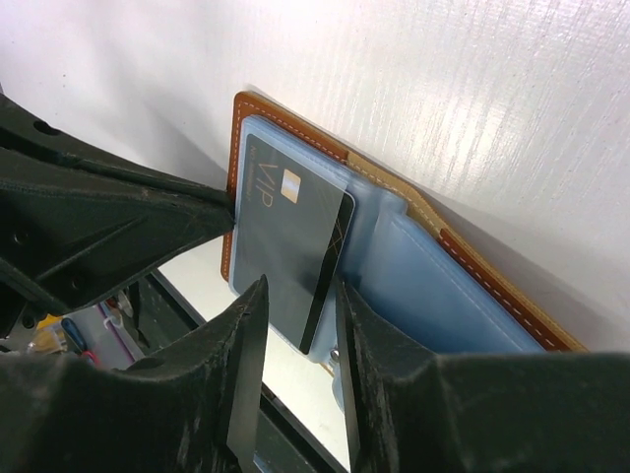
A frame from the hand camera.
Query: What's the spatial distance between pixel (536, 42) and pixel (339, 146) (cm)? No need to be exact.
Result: Roughly 6 cm
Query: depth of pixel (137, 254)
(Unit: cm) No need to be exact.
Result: Roughly 17 cm
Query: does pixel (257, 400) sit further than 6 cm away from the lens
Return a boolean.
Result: True
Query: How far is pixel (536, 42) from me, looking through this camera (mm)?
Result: Roughly 83 mm
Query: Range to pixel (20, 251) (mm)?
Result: Roughly 146 mm
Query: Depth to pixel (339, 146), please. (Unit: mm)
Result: Roughly 129 mm
